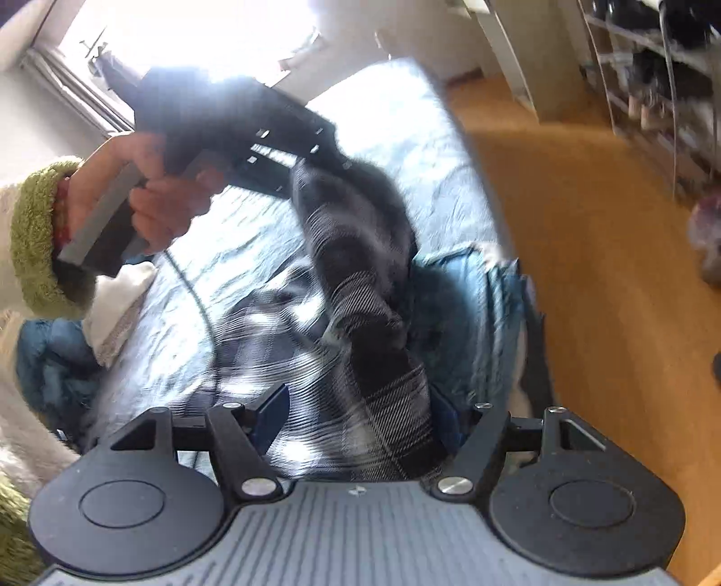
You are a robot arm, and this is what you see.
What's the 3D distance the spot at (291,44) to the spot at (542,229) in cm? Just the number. 204
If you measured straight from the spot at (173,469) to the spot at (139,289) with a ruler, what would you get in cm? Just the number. 138
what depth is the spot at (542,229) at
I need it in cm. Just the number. 90
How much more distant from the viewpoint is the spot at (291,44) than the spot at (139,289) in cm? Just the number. 58
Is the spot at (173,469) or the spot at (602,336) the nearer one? spot at (173,469)
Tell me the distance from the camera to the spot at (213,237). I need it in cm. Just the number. 93
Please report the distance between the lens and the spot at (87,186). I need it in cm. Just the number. 15
